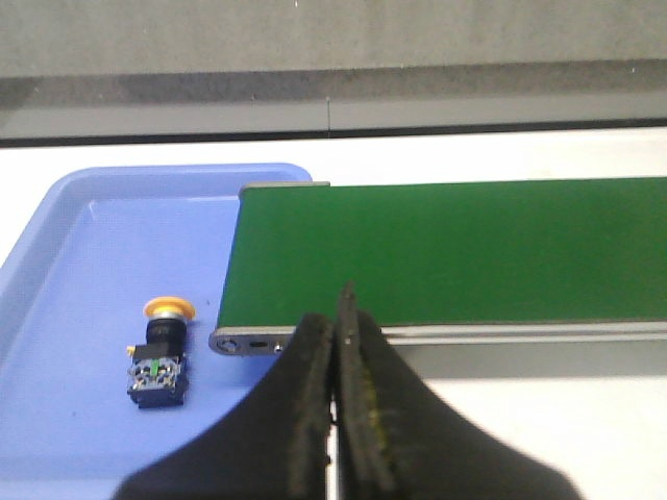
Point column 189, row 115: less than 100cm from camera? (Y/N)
Y
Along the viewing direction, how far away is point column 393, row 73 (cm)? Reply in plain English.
Seen from the camera, point column 393, row 73 lies at a depth of 55.3cm.
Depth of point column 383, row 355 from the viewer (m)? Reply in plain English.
Seen from the camera, point column 383, row 355 lies at a depth of 0.094m.
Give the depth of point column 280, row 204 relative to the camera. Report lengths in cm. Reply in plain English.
In camera coordinates, point column 280, row 204 has a depth of 42.8cm.
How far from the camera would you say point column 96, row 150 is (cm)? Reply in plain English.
Relative to the camera, point column 96, row 150 sits at a depth of 60.9cm.
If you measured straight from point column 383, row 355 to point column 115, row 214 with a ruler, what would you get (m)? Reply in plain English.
Straight-line distance, point column 383, row 355 to point column 115, row 214: 0.488m.
